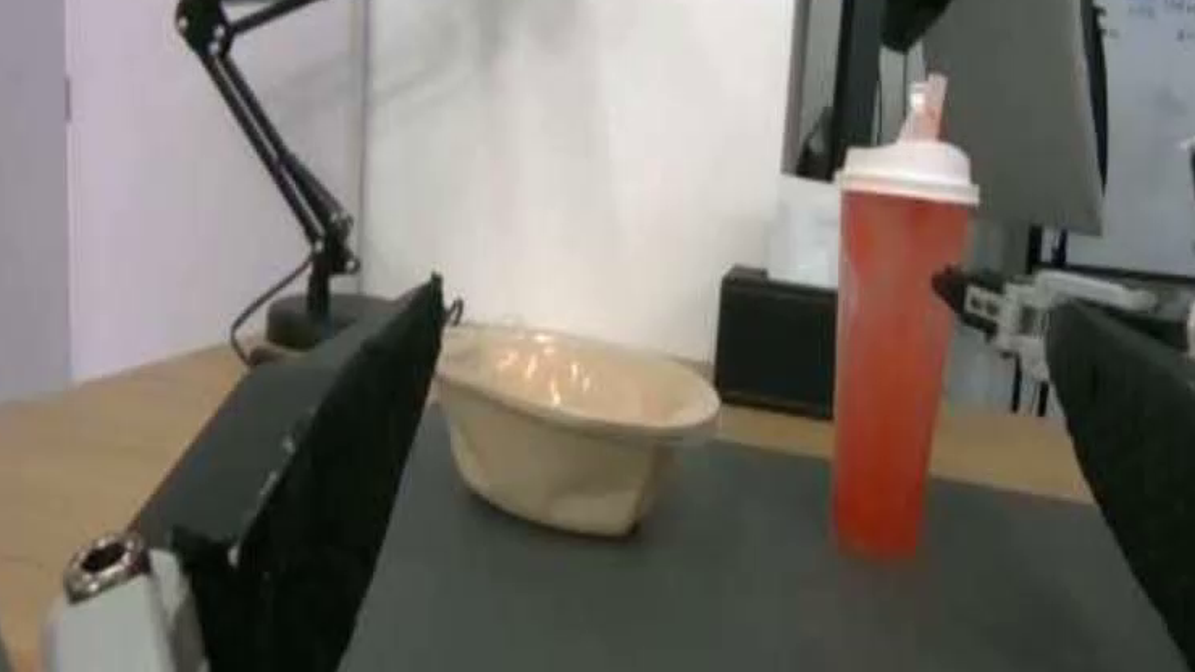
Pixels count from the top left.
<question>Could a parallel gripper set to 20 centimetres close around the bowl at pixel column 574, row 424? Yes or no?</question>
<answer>yes</answer>
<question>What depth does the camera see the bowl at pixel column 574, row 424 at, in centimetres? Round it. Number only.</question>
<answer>43</answer>
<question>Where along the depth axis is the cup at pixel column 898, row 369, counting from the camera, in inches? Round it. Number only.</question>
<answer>18</answer>
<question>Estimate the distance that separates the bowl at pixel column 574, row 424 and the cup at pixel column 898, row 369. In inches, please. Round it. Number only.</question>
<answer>8</answer>
